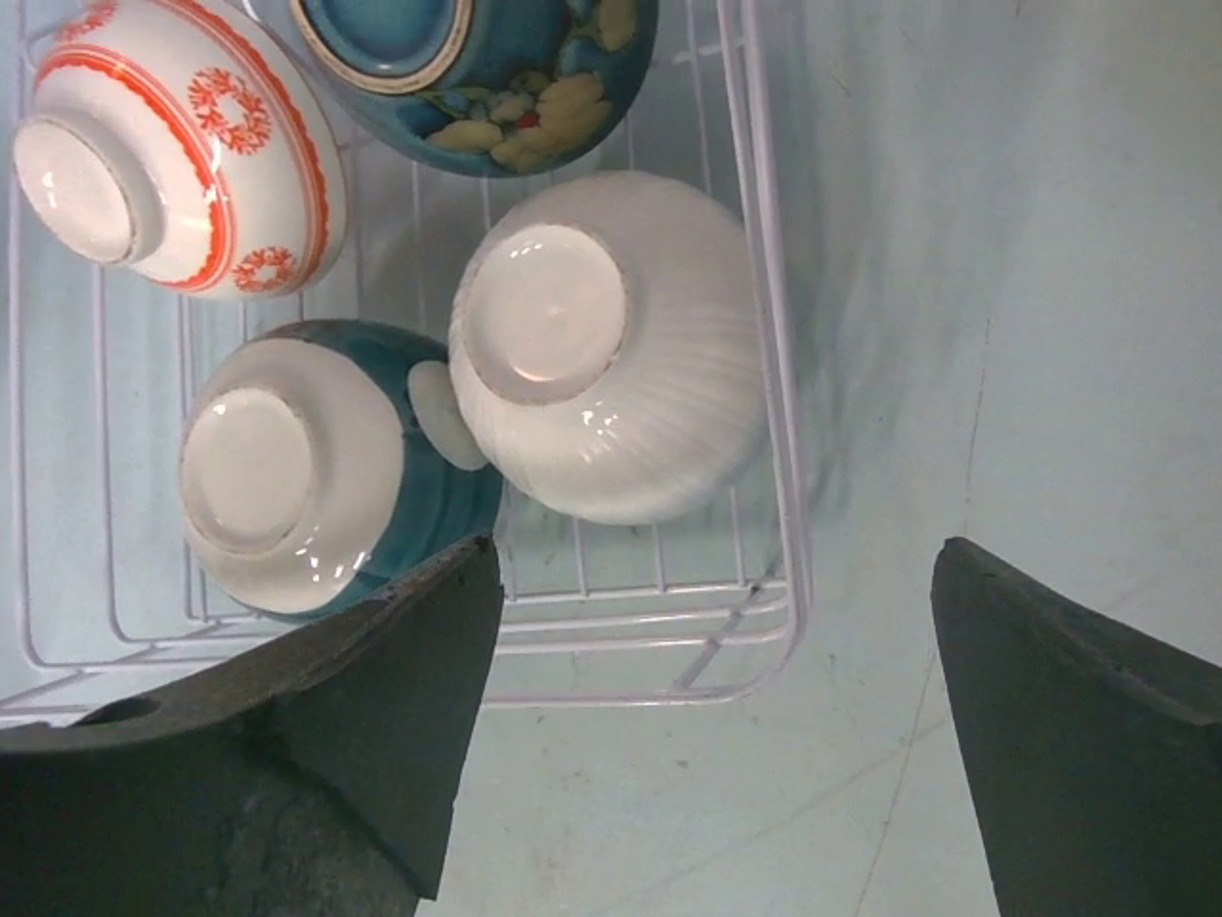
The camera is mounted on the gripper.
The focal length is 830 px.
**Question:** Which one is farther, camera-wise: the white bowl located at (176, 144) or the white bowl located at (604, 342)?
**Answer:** The white bowl located at (176, 144), it's more distant.

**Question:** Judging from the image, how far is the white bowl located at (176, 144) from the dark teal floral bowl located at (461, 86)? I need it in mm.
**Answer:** Just about 102 millimeters.

